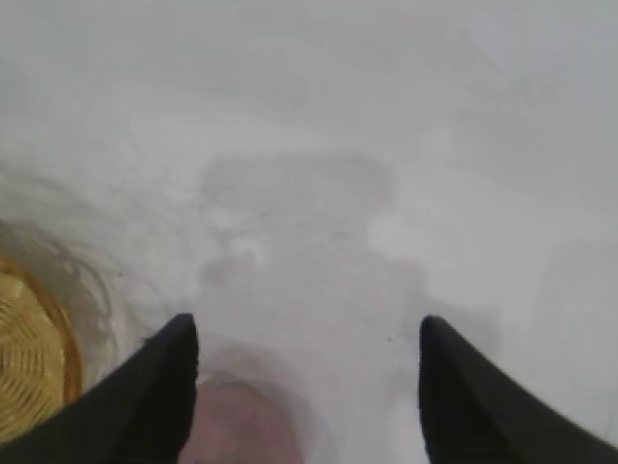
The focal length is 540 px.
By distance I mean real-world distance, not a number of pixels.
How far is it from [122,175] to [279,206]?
0.238 ft

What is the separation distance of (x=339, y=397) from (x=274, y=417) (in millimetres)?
31

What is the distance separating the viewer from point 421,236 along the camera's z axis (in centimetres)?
24.8

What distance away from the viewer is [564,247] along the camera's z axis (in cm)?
24.9

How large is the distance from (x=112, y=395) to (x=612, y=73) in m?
0.257

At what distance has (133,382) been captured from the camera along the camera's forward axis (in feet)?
0.297

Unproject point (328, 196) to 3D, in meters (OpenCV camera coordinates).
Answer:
(0.009, -0.016, 0.248)

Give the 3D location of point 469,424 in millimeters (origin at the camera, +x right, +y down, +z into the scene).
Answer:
(27, 32, 92)

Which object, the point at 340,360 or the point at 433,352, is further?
the point at 340,360

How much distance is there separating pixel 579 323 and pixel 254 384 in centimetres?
14.9

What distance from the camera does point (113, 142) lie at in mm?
247

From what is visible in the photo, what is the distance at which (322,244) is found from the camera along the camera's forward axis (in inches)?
9.74

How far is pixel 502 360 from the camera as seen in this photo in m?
0.248

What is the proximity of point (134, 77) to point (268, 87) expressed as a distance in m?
0.061

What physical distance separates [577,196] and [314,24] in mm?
144

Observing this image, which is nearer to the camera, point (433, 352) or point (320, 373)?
point (433, 352)

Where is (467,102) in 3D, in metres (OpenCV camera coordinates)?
(0.073, -0.060, 0.249)

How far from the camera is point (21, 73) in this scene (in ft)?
0.809

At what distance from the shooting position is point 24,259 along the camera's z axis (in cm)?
24.6

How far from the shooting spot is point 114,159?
247 mm

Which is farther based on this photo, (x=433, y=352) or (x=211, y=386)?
(x=211, y=386)
